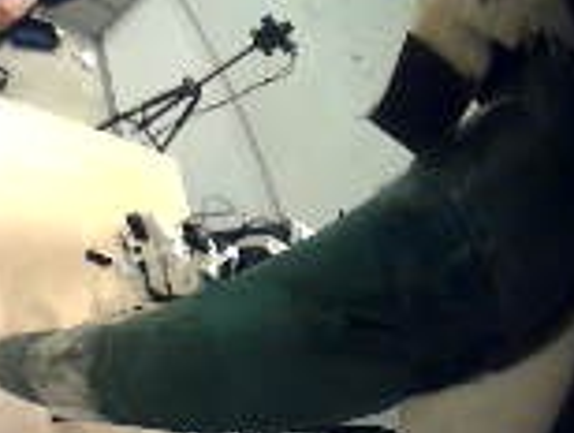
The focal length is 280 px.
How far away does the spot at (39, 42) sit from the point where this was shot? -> About 106.0 cm
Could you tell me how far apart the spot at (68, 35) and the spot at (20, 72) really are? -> About 81.1 cm
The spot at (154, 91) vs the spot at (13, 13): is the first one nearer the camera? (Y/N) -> N
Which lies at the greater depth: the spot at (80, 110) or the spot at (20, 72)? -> The spot at (80, 110)
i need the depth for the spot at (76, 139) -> About 47.2 cm
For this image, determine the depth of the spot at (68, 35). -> About 144.5 cm
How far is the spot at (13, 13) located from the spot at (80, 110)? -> About 109.0 cm
